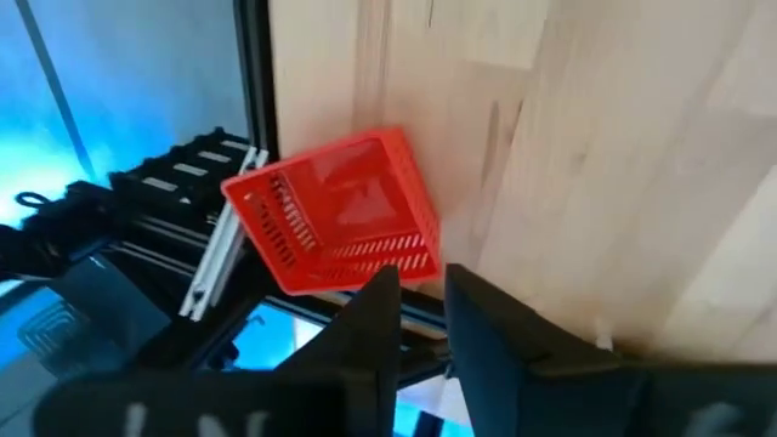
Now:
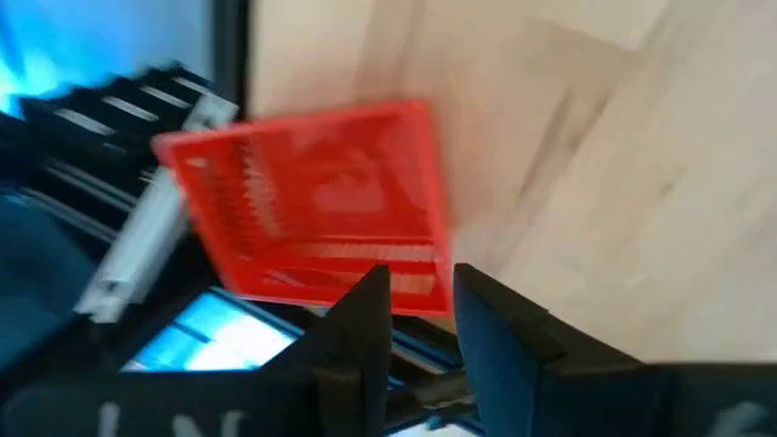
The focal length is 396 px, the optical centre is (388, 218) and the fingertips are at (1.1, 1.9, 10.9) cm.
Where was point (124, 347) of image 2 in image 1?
[211, 340]
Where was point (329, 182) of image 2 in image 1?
[341, 197]
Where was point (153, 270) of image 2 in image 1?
[225, 280]
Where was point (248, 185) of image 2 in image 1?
[284, 208]
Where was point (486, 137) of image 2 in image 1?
[449, 144]
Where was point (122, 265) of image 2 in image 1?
[205, 279]
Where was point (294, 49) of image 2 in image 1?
[304, 103]
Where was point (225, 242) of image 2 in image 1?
[274, 254]
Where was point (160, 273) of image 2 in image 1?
[230, 283]
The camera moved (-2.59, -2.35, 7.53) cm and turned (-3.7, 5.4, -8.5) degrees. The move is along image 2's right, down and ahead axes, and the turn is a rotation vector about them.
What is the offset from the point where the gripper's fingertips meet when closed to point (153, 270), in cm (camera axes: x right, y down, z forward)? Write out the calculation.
Match in image 1: (225, 280)
Lens distortion: small
Without the rotation = (225, 280) rotated by (3.7, -5.4, 8.5) degrees = (175, 228)
Disparity in y = 228 - 270 = -42 px
Pixels from centre = 228 - 218 = 10 px
Depth = (focal length * move down - pixels from centre * move ahead) / disparity = (396 * (-2.35) - 10 * 7.53) / (-42) = (-930.6 - 75.3) / (-42) = -1005.9 / (-42) = 23.9 cm
Right of the camera ≈ -14.3 cm
Down from the camera ≈ 3.2 cm
Offset = (right, down, depth) - fingertips = (-14.3, 3.2, 23.9) - (1.1, 1.9, 10.9) = (-15.4, 1.3, 13.0) cm
Between the fingers? no
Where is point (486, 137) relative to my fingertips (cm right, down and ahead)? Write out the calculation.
Match in image 1: (449, 144)
Lens distortion: small
Without the rotation = (449, 144) rotated by (3.7, -5.4, 8.5) degrees = (424, 125)
Disparity in x = 424 - 486 = -62 px
Pixels from centre = 424 - 388 = 36 px
Depth = (focal length * move right - pixels from centre * move ahead) / disparity = (396 * (-2.59) - 36 * 7.53) / (-62) = (-1025.64 - 271.08) / (-62) = -1296.72 / (-62) = 20.9 cm
Right of the camera = (x - centre x) * depth / focal length = (486 - 388) * 20.9 / 396 = 5.2 cm
Down from the camera = (y - centre y) * depth / focal length = (137 - 218) * 20.9 / 396 = -4.3 cm
Offset = (right, down, depth) - fingertips = (5.2, -4.3, 20.9) - (1.1, 1.9, 10.9) = (4.1, -6.2, 10.0) cm
Between the fingers? no
